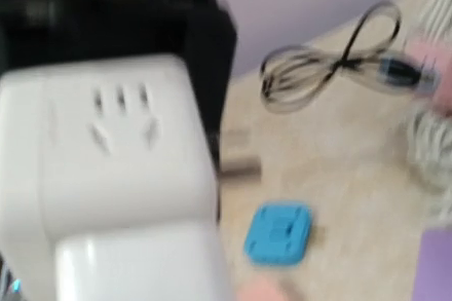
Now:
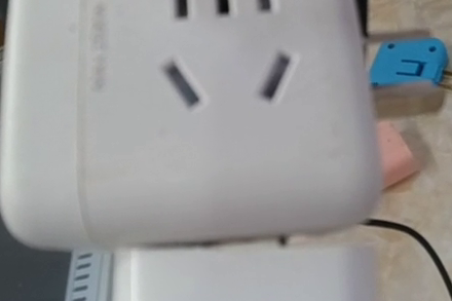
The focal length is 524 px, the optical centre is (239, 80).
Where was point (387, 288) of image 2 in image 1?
out of view
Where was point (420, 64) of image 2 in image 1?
[289, 223]
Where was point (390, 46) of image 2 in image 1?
[264, 210]
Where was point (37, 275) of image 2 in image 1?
out of view
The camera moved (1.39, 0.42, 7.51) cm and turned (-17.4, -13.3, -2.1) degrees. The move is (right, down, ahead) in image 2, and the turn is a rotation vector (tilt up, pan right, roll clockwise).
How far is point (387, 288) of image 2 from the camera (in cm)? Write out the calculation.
Same point in image 1: out of view, so can't triangulate
Estimated depth ~ 31.7 cm
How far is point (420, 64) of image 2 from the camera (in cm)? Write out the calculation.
Same point in image 1: (289, 223)
Lens distortion: too large to triangulate
Estimated depth ~ 39.6 cm
